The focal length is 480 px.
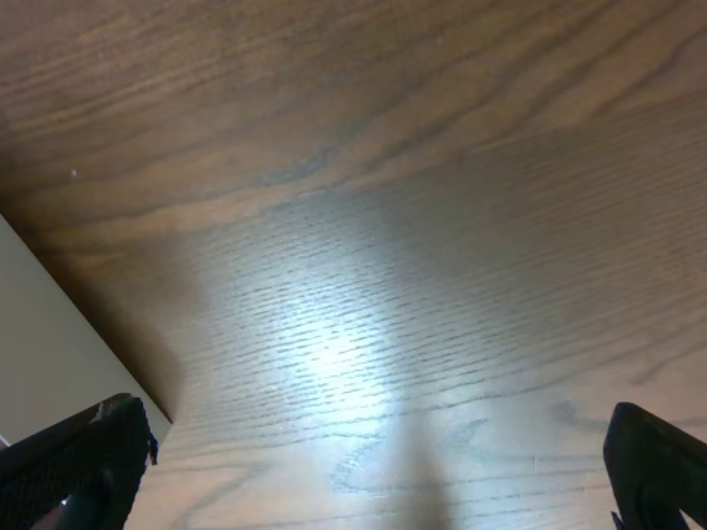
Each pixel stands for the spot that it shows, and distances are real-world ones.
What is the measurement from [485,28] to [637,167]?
113 mm

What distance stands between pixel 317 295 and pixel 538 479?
21.6cm

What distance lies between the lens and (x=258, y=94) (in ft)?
0.85

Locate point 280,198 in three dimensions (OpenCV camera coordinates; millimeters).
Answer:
(-42, -39, 280)

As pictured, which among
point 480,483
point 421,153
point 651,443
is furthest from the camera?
point 480,483

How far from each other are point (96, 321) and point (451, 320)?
233mm

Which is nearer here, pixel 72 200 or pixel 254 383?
pixel 72 200

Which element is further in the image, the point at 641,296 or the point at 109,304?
the point at 109,304

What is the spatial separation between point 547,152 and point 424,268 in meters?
0.10

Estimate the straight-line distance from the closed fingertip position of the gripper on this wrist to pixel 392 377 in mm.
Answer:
232

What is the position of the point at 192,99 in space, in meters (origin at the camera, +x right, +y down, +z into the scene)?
(-0.088, -0.090, 0.262)

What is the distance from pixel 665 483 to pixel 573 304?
0.23 metres

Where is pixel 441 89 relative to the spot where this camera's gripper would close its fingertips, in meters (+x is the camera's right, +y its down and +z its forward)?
(0.043, -0.127, 0.156)

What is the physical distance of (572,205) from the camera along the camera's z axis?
0.881ft

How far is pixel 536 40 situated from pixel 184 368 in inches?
11.58

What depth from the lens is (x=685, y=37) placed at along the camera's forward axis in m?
0.23

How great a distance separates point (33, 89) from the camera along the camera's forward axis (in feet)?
0.87

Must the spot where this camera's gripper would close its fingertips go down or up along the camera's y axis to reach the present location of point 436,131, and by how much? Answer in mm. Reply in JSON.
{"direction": "up", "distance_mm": 107}

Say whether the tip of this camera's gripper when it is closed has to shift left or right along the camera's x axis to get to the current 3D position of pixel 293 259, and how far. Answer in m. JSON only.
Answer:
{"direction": "left", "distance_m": 0.039}

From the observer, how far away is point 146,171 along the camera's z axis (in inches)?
11.01

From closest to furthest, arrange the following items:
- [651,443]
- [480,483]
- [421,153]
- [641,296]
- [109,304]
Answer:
1. [651,443]
2. [421,153]
3. [641,296]
4. [109,304]
5. [480,483]

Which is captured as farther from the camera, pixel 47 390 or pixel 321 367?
pixel 321 367

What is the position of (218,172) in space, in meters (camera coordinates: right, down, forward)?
(-0.077, -0.053, 0.277)

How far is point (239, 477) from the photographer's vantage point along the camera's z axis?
1.202 ft

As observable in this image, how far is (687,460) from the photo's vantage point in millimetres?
69

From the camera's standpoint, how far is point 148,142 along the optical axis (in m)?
0.27

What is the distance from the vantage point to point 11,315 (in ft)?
0.89
